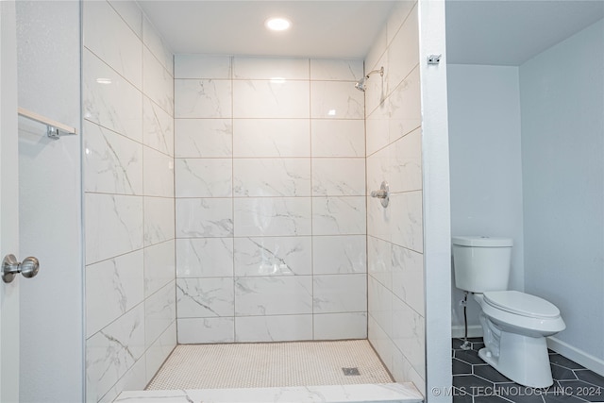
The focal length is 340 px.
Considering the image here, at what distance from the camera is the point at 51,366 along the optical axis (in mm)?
1253

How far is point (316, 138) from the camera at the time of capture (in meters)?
2.49

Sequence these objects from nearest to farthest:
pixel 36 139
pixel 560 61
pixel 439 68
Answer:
1. pixel 36 139
2. pixel 439 68
3. pixel 560 61

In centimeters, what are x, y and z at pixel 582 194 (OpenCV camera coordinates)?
(186, -4, 227)

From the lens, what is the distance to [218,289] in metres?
2.44

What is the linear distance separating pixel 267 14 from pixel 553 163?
7.30ft

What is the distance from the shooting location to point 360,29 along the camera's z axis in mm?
2102

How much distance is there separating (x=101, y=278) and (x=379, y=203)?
1.55m

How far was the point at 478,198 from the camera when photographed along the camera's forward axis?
273 centimetres

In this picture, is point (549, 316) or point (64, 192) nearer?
point (64, 192)

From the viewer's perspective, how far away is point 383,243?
2.10 m

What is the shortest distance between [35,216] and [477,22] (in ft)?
8.33

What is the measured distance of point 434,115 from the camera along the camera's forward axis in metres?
1.49

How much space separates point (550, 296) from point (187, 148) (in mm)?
2833

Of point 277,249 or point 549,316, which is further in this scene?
point 277,249

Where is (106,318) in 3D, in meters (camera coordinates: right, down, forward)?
(-0.84, 0.50, 1.48)

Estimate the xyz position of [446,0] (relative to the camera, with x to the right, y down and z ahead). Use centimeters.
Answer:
(81, -113, 193)

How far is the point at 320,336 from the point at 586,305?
5.80 feet

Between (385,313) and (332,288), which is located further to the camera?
(332,288)

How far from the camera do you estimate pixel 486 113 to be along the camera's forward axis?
2.76 meters

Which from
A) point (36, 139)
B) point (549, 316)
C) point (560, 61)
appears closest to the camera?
point (36, 139)

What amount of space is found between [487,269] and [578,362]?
79cm

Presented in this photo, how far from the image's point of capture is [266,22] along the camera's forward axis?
201 centimetres
